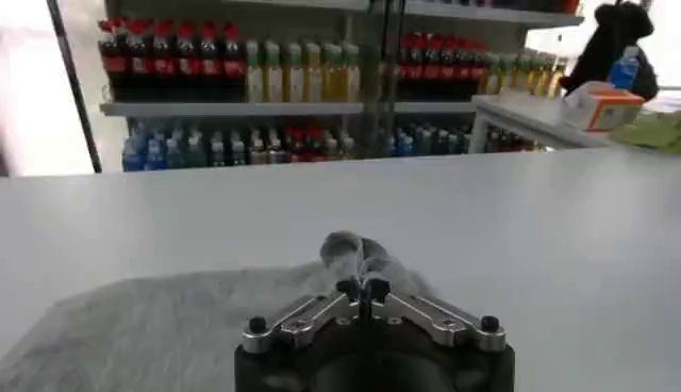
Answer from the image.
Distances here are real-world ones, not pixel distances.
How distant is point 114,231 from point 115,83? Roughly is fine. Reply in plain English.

Estimated: 39 inches.

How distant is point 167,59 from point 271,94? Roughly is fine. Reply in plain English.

Estimated: 14 inches.

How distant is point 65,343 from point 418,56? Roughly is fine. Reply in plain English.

Estimated: 55 inches.

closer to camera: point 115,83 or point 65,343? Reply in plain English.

Looks like point 65,343.

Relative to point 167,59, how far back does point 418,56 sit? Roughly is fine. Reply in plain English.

10 inches behind.

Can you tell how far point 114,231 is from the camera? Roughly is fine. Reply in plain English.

The depth is 15 inches.

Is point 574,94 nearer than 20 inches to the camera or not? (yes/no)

no

